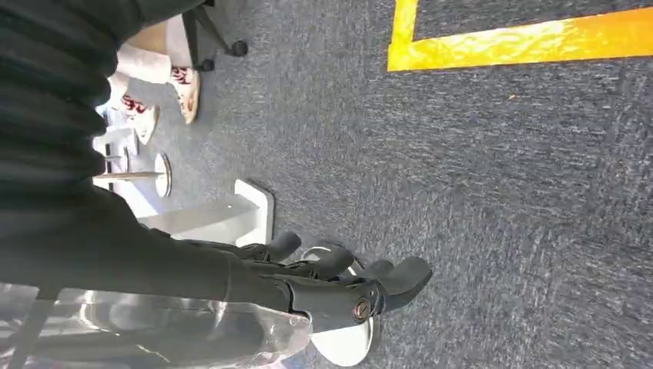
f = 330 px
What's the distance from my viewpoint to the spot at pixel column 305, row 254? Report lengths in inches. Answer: around 42.2 in
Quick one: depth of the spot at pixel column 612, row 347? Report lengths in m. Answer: around 0.505 m
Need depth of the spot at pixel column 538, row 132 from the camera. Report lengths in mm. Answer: around 553 mm
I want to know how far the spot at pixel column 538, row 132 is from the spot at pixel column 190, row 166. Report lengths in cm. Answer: around 174.8 cm
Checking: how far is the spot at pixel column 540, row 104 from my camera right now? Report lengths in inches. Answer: around 21.5 in
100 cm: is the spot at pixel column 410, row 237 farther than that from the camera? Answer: no
